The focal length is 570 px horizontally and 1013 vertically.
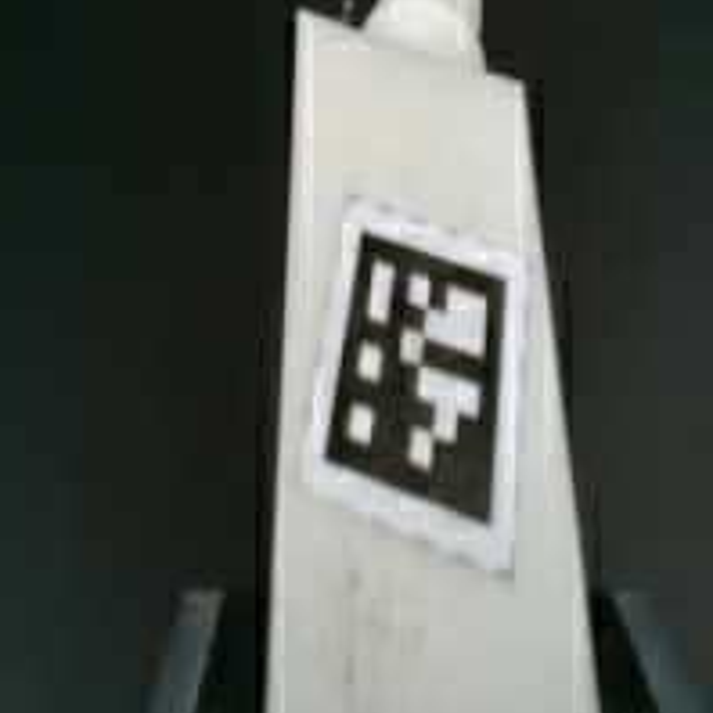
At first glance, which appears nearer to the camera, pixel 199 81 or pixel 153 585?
pixel 153 585

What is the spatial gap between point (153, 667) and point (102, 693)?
1.3cm

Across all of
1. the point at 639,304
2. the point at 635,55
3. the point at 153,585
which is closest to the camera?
the point at 153,585

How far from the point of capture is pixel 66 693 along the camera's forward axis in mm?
158

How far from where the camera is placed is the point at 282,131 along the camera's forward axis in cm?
19.7

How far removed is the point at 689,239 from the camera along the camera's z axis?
0.193 meters

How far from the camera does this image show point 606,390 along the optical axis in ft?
0.591

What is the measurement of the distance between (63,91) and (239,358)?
8.3 centimetres

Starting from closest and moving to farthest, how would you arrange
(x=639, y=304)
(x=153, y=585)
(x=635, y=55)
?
(x=153, y=585) → (x=639, y=304) → (x=635, y=55)

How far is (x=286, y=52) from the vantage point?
0.670ft

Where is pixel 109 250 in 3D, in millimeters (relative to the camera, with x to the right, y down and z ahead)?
(-79, -19, 185)

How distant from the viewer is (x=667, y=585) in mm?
168

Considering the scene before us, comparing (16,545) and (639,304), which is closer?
(16,545)

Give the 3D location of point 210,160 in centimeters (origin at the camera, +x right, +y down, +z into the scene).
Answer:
(-4.9, -3.7, 19.4)

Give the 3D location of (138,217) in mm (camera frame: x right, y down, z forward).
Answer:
(-71, -26, 188)

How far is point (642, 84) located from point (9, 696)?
23.2 centimetres

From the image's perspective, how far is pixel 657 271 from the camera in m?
0.190

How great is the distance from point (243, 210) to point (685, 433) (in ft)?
0.486

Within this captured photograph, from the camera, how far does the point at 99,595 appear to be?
0.537ft

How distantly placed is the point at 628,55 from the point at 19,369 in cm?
21.6

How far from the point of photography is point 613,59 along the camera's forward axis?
208mm

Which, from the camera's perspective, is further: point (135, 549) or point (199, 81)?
point (199, 81)

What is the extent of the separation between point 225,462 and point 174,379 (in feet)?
0.072
